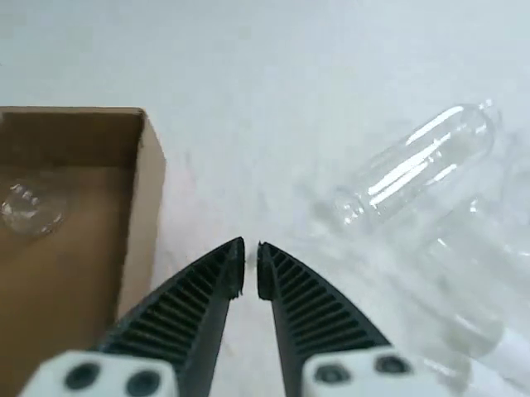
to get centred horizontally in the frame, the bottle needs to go left.
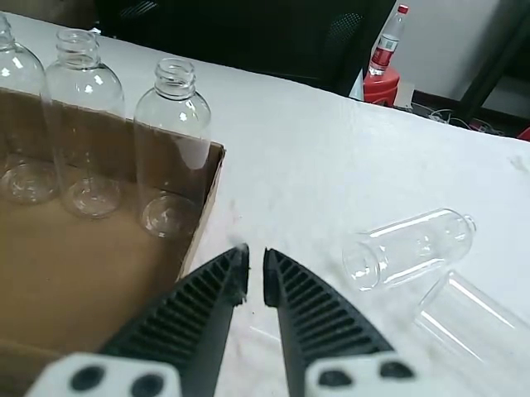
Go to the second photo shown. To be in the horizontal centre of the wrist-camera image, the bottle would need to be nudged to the right.
